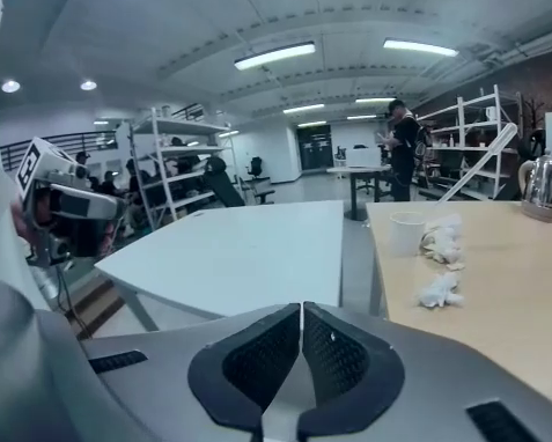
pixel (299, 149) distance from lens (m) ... 5.55
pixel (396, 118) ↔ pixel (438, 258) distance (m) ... 2.20
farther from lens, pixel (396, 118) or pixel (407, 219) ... pixel (396, 118)
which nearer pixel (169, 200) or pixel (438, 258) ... pixel (438, 258)
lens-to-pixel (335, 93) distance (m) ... 4.33
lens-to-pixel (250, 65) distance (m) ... 2.15
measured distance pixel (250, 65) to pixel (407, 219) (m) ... 3.08
